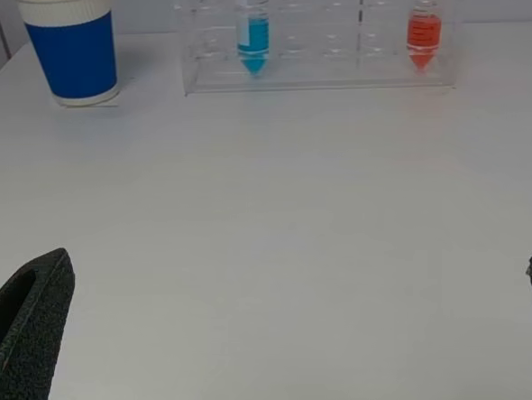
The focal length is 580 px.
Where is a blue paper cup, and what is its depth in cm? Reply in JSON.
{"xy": [66, 3], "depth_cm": 45.3}
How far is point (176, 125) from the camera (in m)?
0.483
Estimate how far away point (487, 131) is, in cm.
45.5
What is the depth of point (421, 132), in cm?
45.9
